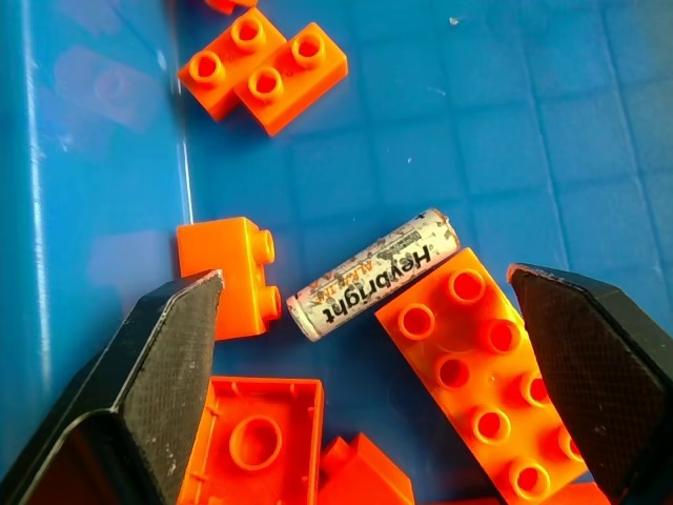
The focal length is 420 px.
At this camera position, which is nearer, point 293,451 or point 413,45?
point 293,451

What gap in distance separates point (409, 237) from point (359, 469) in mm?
59

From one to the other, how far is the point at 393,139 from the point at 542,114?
4.7 centimetres

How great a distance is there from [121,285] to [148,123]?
0.158 ft

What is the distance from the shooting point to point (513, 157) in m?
0.127

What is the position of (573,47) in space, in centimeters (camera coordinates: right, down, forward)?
(7.7, -6.5, 12.9)

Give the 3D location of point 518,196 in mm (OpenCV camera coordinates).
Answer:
(57, -17, 125)

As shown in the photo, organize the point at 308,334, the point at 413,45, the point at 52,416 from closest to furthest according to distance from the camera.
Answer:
the point at 52,416 < the point at 308,334 < the point at 413,45

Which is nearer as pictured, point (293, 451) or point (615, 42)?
point (293, 451)

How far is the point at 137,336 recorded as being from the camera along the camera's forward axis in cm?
6.6

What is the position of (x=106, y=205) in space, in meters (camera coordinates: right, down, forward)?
(-0.049, -0.010, 0.090)

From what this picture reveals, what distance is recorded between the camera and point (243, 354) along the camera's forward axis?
122mm

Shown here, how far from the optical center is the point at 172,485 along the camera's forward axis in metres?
0.068

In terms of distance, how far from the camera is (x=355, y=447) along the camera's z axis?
0.346 feet

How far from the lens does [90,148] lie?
0.289ft

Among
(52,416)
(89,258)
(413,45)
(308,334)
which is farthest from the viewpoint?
(413,45)

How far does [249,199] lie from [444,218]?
2.29 inches

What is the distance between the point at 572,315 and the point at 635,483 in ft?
0.089

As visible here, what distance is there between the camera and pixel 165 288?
8.3 cm

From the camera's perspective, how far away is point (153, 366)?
6.4cm

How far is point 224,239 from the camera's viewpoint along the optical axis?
10.8cm

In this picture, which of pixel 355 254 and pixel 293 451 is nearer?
pixel 293 451

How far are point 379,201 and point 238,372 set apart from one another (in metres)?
0.066
